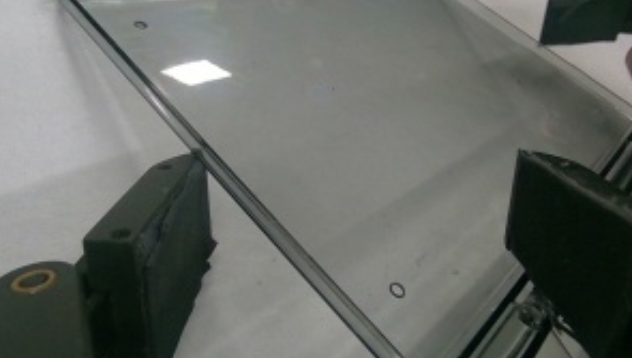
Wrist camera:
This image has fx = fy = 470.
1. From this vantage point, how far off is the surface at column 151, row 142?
Somewhere near 11.3 centimetres.
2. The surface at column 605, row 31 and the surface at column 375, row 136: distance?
Just about 15.6 centimetres.
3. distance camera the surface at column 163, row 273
Somewhere near 7.1 centimetres.
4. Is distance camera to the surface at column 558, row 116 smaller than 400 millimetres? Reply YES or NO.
YES
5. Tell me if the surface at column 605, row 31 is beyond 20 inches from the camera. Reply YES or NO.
NO
